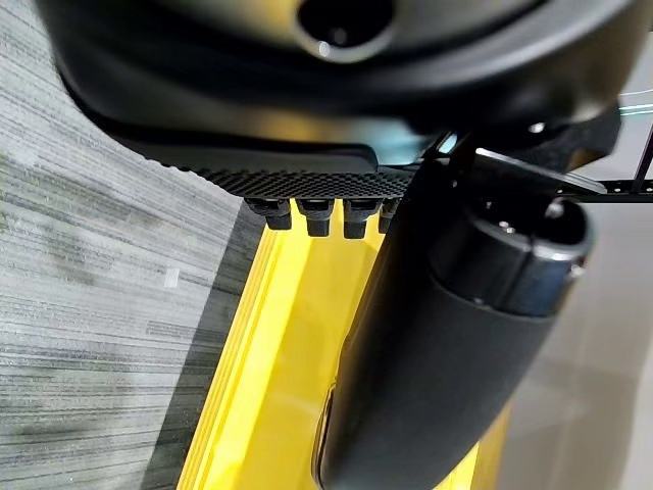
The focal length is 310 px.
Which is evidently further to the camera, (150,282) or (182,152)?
(150,282)

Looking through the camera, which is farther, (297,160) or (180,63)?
(297,160)

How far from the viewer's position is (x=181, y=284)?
2.204 ft

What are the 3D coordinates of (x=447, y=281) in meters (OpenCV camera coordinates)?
(0.022, 0.005, 0.064)

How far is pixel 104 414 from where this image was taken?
1.963ft

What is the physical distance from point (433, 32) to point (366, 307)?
6.2 centimetres

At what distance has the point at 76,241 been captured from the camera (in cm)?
51.8

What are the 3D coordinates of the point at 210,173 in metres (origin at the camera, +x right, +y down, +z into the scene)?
(-0.033, -0.022, 0.079)

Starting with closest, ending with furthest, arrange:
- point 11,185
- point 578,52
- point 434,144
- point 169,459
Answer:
point 578,52
point 434,144
point 11,185
point 169,459

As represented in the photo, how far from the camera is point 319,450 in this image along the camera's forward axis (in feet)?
0.400

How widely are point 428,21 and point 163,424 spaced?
871 mm

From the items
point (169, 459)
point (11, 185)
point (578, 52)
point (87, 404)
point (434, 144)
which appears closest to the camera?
point (578, 52)

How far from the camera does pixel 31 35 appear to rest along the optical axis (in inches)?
16.91

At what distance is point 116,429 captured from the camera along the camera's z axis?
62.1 centimetres

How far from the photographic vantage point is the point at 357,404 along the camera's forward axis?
9.1 cm

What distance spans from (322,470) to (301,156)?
0.105 meters

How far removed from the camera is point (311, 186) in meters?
0.095

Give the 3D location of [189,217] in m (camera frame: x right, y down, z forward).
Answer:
(-0.325, -0.087, 0.662)

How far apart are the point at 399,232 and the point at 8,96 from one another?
640mm

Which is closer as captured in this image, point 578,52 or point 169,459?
point 578,52

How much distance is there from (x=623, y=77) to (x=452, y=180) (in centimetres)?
2.8

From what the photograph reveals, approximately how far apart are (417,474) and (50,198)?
63.7 centimetres

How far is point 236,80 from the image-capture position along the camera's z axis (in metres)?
0.050
